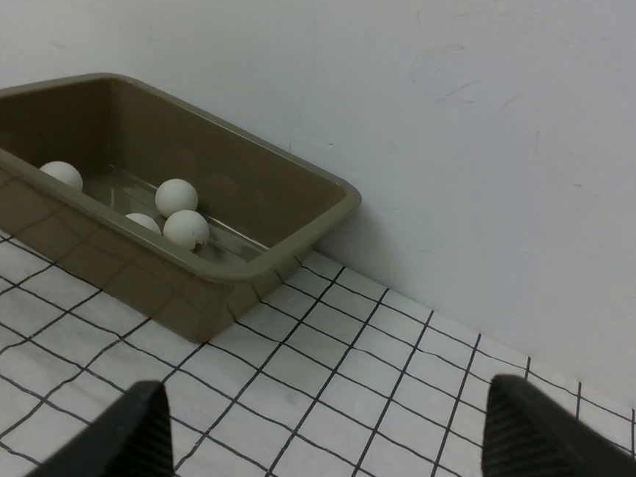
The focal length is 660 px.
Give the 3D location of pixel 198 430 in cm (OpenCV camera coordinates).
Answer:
(-7.7, 12.5, 42.8)

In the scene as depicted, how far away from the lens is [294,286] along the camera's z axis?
23.78 inches

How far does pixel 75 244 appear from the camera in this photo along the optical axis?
507 mm

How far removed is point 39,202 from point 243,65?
23.8 centimetres

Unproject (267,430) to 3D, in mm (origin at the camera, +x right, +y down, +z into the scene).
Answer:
(-34, 130, 445)

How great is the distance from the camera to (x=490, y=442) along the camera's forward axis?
11.5cm

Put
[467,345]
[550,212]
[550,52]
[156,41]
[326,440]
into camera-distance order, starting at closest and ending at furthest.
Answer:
[326,440] < [550,52] < [550,212] < [467,345] < [156,41]

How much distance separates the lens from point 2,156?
1.572 feet

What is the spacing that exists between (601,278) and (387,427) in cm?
22.9

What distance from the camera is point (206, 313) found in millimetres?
474

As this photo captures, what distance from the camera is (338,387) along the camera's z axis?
19.83 inches

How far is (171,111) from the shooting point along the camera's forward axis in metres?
0.654

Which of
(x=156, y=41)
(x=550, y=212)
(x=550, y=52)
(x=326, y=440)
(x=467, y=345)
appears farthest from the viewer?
(x=156, y=41)

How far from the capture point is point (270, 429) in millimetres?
447

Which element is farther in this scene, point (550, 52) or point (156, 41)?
point (156, 41)

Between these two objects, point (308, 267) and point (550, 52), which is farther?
point (308, 267)

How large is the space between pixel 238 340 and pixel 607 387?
334 millimetres

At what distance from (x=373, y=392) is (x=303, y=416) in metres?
0.069

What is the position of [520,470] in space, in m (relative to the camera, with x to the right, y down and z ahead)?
(0.031, 0.036, 0.102)

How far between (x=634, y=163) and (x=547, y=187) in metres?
0.067

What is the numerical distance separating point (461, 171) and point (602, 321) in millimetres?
177

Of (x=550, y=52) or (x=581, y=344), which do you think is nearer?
(x=550, y=52)

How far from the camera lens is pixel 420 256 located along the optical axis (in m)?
0.625
